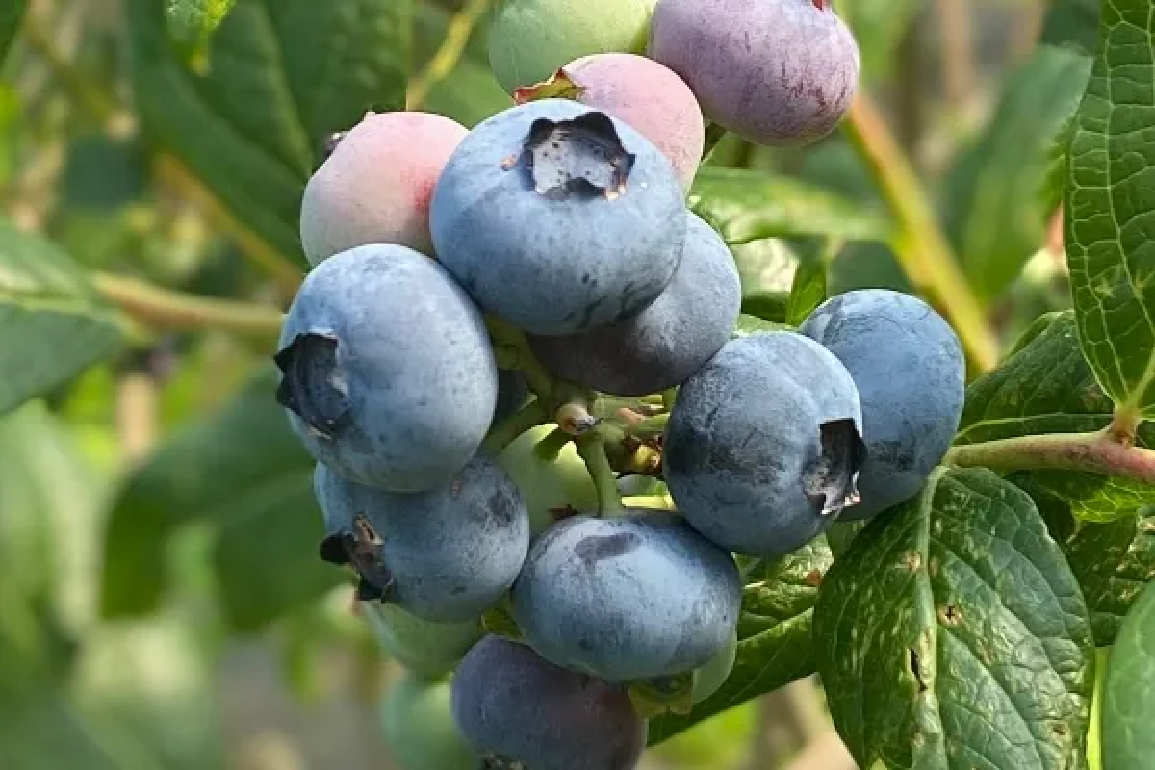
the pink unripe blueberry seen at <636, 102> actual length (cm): 1.0
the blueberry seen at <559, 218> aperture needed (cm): 1.6
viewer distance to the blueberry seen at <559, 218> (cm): 14.6
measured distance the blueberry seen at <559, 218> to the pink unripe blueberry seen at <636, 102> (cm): 1.7
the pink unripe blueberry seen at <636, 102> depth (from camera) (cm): 16.0
